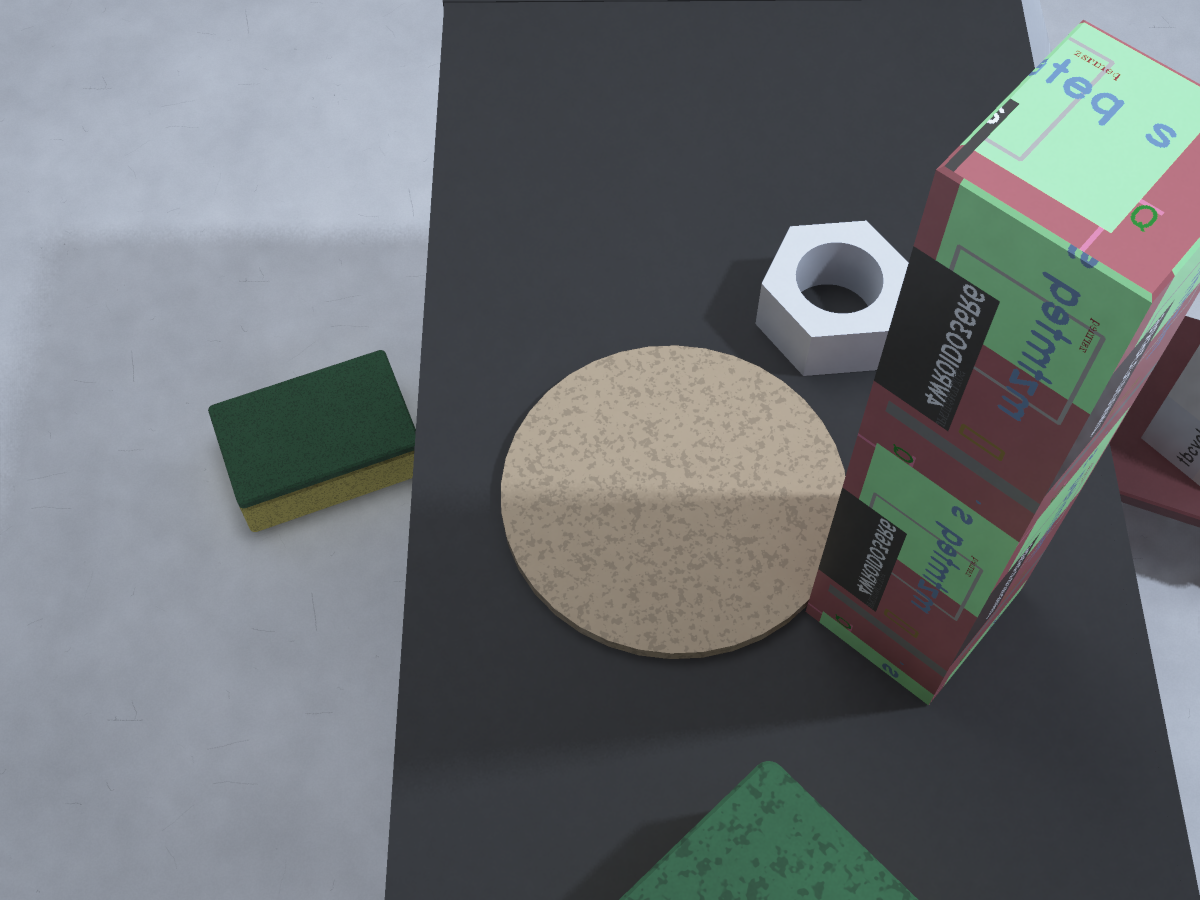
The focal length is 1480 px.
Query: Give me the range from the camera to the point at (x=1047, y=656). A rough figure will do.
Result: 38 cm.
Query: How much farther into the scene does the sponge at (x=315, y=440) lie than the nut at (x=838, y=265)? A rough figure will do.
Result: 26 cm.
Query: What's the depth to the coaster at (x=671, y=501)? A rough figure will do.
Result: 40 cm.
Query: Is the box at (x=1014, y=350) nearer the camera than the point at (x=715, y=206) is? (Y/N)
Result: Y.
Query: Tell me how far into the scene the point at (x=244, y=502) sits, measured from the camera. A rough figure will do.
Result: 68 cm.
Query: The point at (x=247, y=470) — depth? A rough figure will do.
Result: 69 cm.
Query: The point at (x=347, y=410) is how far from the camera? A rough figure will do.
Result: 70 cm.
